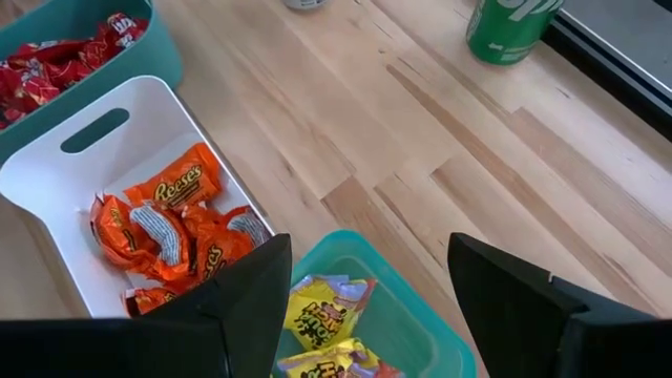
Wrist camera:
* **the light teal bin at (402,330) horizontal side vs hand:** right
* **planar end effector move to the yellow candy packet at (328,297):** 2cm to the left; 10cm down
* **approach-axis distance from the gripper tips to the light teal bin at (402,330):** 12cm
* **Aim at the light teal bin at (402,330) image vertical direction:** down
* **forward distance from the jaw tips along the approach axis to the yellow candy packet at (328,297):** 10cm
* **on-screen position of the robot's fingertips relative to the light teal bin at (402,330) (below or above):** above
